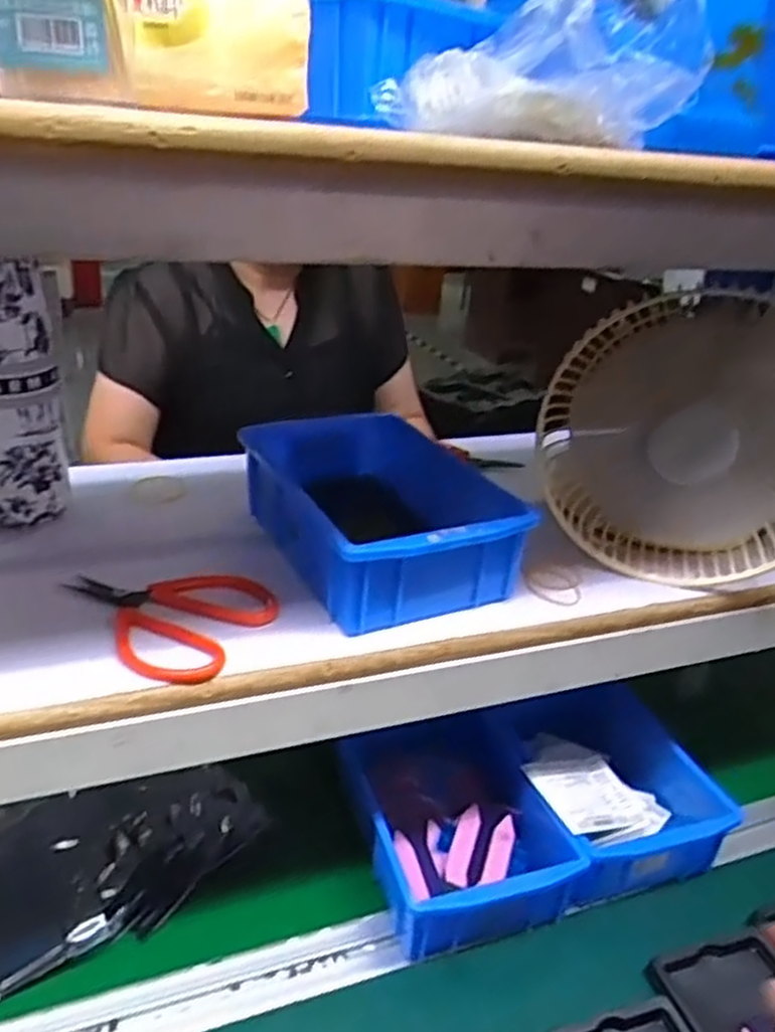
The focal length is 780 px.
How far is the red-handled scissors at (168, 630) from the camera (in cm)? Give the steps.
Edges: (63, 587), (264, 586)
Real size across the view: about 11.8 cm
Apparent size = sqrt((264 - 63)^2 + (587 - 586)^2) = 201 px
Depth = focal length * real size / apparent size = 780 * 11.8 / 201 = 45.8 cm
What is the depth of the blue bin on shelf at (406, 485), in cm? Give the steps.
Edges: (251, 514), (538, 514)
Real size across the view: about 19.5 cm
Apparent size = 538 - 251 = 287 px
Depth = focal length * real size / apparent size = 780 * 19.5 / 287 = 53.0 cm
